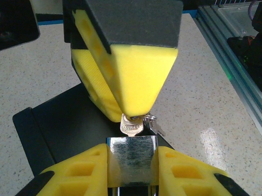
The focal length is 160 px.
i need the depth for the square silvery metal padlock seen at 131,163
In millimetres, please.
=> 84 millimetres
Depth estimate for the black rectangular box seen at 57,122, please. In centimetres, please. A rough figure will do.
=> 12 centimetres
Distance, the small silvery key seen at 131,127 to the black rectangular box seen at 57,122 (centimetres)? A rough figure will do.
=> 6 centimetres
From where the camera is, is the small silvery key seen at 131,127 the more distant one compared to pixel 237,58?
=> no
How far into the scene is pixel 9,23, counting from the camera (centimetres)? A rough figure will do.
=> 10 centimetres
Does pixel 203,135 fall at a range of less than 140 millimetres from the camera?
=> no
